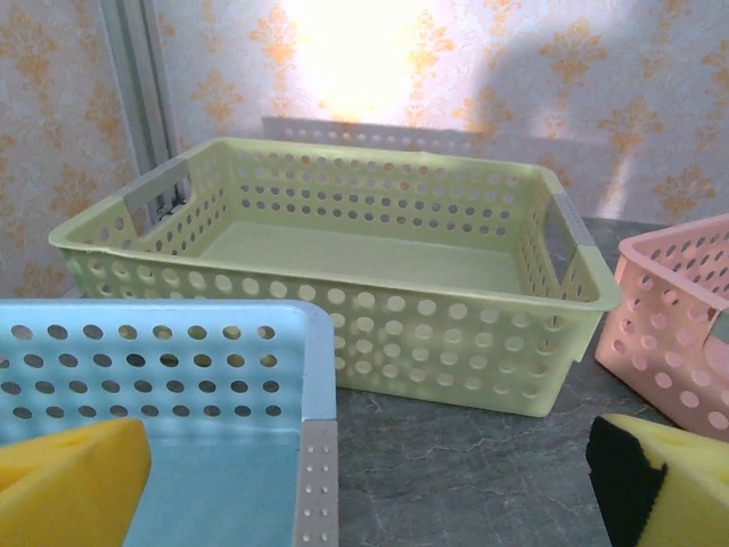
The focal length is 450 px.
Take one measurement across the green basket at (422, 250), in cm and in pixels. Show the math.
Actual size ≈ 28.9 cm
Edge pixels: (66, 221), (618, 303)
Size in the image = sqrt((618 - 66)^2 + (303 - 221)^2) = 558 px
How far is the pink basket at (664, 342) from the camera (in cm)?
25.7
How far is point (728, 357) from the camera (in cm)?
22.2
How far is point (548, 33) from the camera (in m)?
0.411
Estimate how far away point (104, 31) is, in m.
0.425
